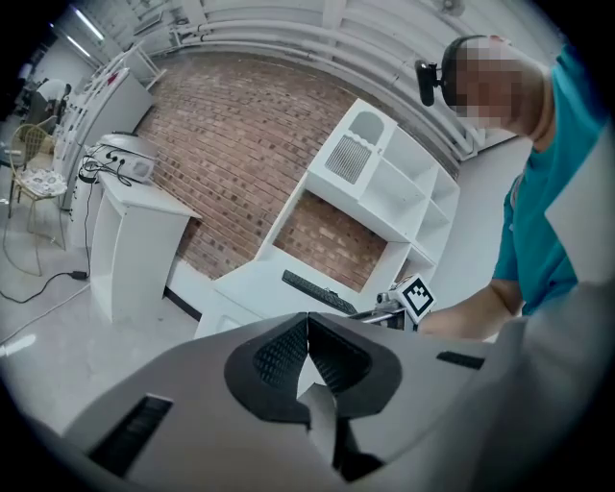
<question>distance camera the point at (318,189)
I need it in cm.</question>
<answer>81.5 cm or so.</answer>
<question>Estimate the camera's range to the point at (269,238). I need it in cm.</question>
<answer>About 69.0 cm.</answer>
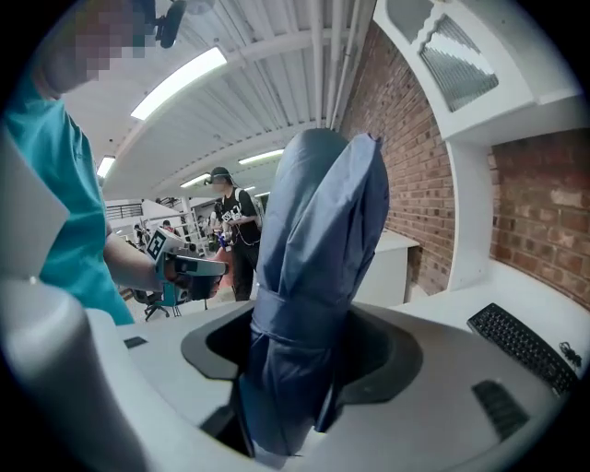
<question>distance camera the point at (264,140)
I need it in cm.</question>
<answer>263.6 cm or so.</answer>
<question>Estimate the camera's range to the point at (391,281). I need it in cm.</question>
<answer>About 92.9 cm.</answer>
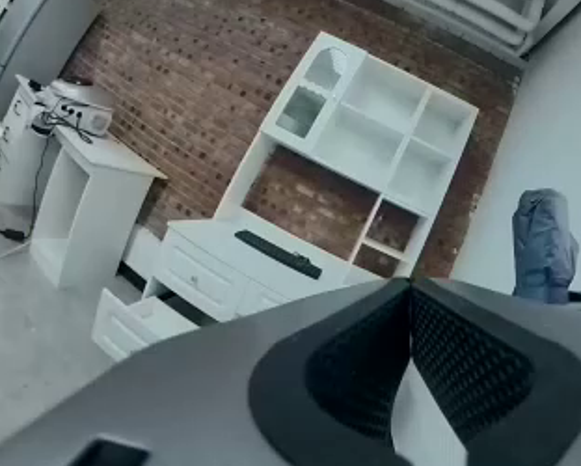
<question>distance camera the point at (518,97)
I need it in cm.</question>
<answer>128.2 cm or so.</answer>
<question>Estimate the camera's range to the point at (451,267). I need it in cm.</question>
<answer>About 155.5 cm.</answer>
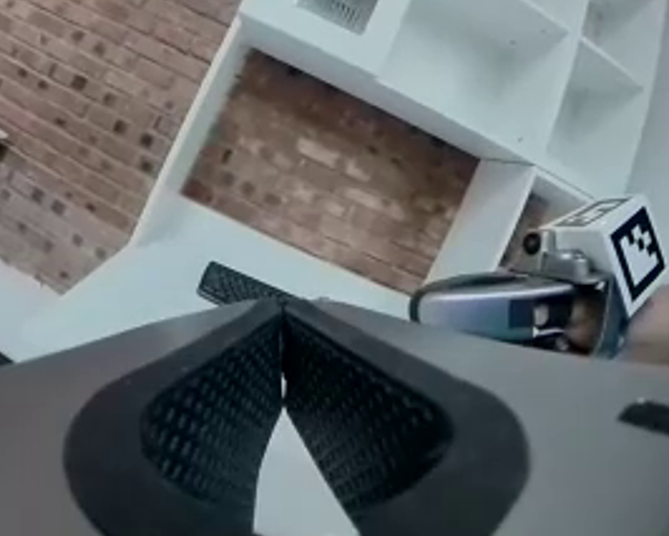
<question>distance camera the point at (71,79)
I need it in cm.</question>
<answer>80.0 cm or so.</answer>
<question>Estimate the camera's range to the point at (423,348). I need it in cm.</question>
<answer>About 8.8 cm.</answer>
